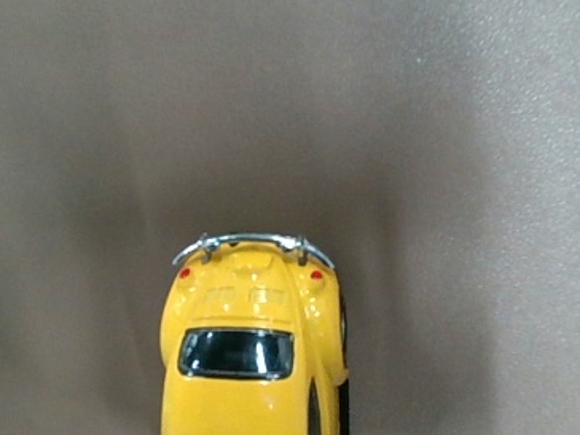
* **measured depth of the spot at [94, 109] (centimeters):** 16
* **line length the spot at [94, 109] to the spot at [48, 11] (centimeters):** 3
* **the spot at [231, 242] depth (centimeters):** 15
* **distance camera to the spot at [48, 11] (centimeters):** 16
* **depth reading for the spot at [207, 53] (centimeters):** 15
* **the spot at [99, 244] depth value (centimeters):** 17
